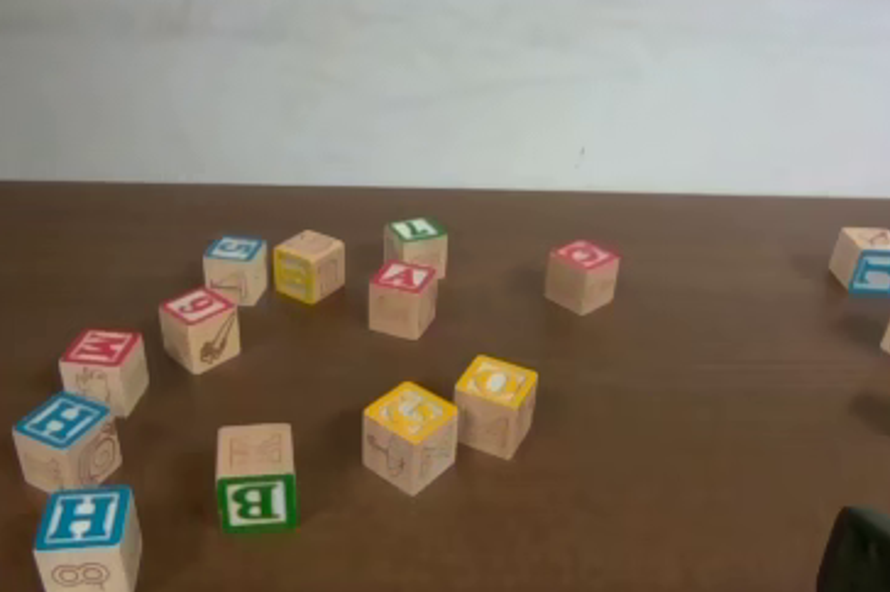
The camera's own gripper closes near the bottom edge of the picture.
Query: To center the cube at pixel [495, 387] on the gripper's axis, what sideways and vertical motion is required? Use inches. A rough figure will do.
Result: right by 2, down by 5
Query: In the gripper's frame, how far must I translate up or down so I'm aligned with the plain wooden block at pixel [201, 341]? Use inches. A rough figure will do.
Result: down by 5
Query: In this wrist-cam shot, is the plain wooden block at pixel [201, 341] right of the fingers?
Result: no
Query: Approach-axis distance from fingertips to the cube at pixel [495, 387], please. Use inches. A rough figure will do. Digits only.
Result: 9
